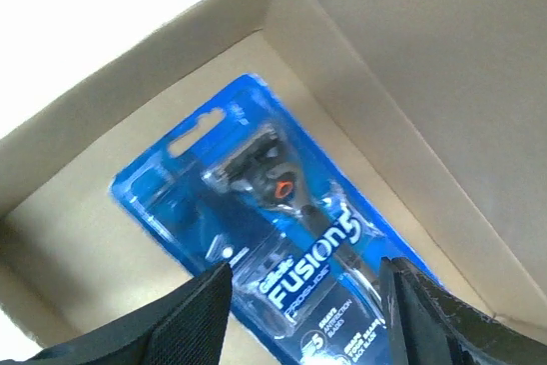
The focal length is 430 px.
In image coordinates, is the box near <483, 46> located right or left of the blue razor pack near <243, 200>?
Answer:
right
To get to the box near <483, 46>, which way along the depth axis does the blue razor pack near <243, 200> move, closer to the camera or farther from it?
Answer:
closer
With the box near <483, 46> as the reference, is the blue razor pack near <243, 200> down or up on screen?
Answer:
down
